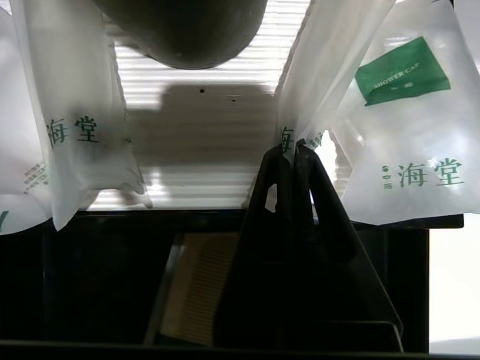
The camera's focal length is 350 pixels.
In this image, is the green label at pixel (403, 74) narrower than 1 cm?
no
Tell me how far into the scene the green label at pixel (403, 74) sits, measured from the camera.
13.6 cm from the camera.
